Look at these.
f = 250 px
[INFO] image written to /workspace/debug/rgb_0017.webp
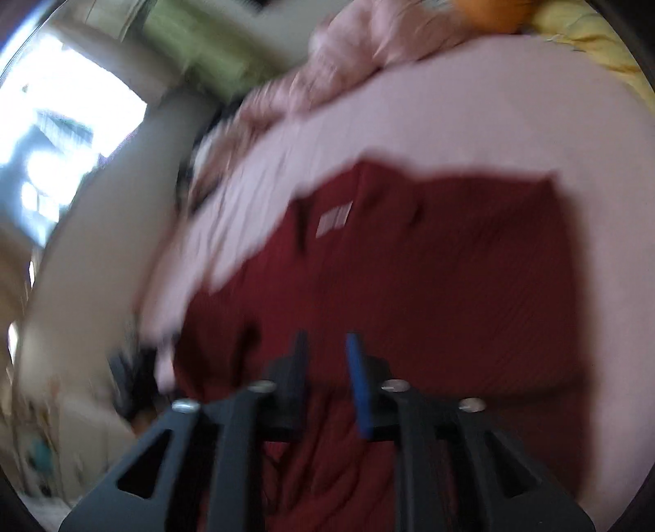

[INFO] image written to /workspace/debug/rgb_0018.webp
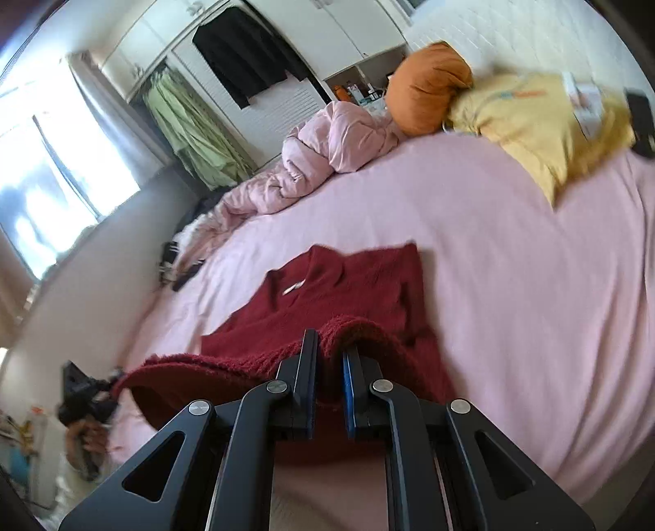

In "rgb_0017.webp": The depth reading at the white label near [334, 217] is 34.2 centimetres.
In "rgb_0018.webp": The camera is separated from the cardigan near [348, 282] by 40.9 centimetres.
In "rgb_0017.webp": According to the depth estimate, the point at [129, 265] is 93.7 centimetres from the camera.
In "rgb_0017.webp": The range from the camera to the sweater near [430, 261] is 20.1 centimetres.
